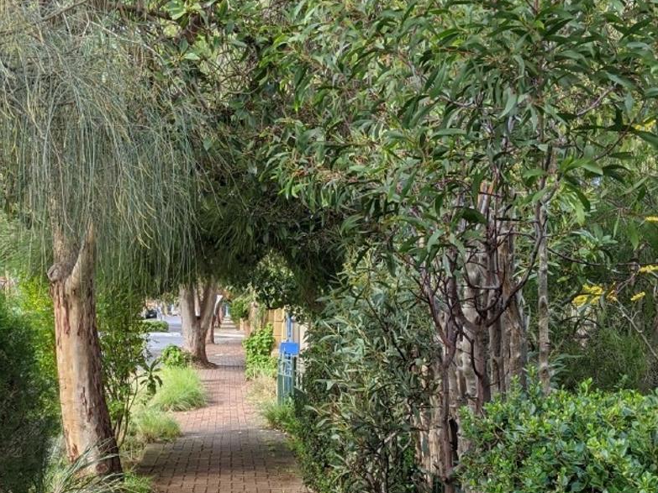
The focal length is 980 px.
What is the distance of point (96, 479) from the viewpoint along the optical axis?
28.8 ft

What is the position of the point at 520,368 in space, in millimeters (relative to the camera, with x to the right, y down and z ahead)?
(876, 559, 4557)

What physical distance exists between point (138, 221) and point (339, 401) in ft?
8.35

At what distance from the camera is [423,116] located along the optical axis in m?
3.44

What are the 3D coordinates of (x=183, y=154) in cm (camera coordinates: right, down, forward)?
(-63, -40, 423)

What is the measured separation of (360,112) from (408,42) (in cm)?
55

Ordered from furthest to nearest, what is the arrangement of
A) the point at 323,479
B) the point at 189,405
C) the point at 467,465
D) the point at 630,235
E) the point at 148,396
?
the point at 189,405 > the point at 148,396 > the point at 323,479 > the point at 467,465 > the point at 630,235

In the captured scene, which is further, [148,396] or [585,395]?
[148,396]

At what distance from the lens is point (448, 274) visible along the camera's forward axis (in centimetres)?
435

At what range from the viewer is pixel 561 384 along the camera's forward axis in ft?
23.9

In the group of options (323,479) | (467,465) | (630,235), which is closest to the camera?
(630,235)

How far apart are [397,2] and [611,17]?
1000 mm

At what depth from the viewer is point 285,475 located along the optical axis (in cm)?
1158

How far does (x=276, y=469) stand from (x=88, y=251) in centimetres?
633

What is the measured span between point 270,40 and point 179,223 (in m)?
1.54

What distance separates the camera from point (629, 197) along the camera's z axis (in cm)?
589

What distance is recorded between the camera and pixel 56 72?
3340mm

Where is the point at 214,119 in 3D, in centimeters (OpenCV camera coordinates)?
(-70, -78, 595)

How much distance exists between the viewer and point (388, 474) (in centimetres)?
587

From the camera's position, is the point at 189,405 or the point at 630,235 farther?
the point at 189,405

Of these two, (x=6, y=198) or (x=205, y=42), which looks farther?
(x=205, y=42)

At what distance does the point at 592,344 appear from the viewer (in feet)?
25.3

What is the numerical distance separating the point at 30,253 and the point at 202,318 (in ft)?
77.7
